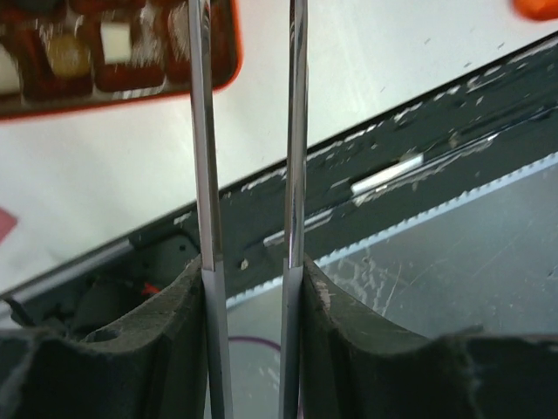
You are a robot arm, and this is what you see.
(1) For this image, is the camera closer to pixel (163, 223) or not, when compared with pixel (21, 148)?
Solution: No.
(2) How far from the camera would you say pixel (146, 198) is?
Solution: 323 millimetres.
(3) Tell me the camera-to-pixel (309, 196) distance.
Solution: 353 millimetres.
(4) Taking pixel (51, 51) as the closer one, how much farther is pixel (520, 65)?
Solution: 105 millimetres.
